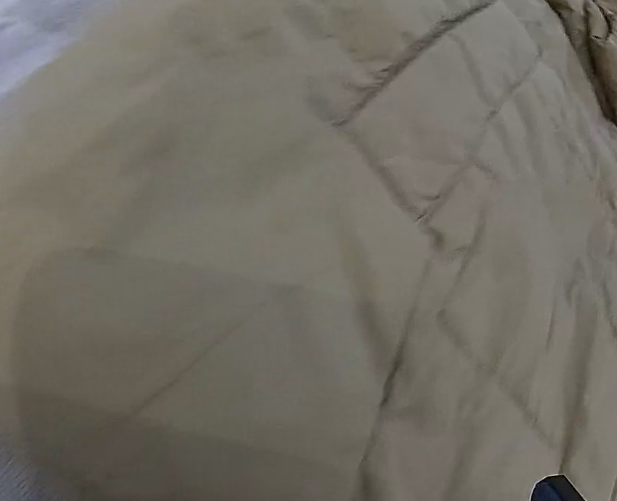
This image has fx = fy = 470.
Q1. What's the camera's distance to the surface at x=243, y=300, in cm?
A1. 9.8

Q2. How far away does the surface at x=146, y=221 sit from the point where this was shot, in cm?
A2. 9.3

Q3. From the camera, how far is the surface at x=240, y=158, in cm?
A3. 10.3

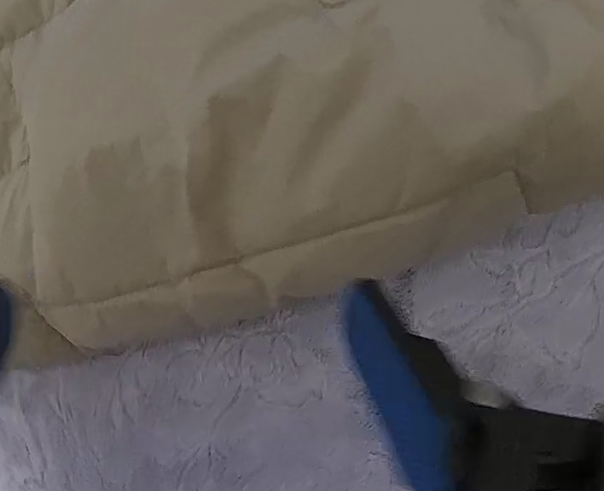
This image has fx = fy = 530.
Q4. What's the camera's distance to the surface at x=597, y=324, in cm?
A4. 19.1

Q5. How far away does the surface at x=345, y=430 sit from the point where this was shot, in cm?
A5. 23.2

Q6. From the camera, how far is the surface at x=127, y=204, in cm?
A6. 17.5

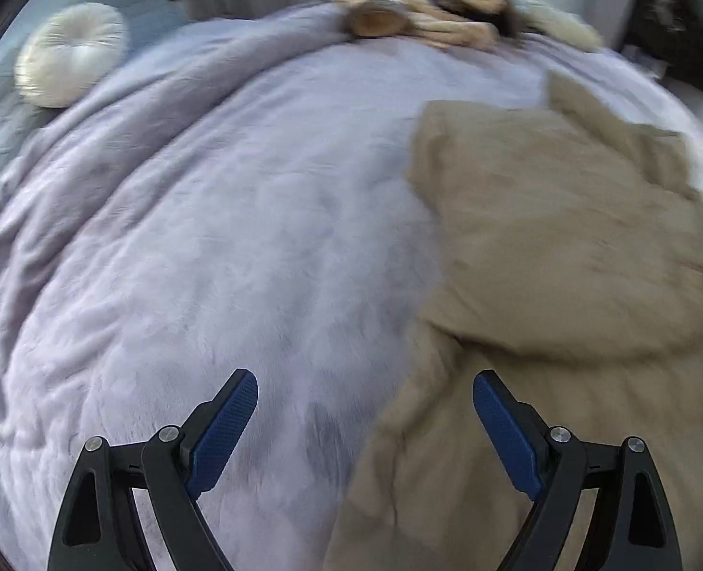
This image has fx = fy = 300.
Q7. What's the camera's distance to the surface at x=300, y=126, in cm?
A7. 26.9

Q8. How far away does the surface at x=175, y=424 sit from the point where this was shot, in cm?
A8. 13.7

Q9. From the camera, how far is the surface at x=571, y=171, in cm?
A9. 14.1

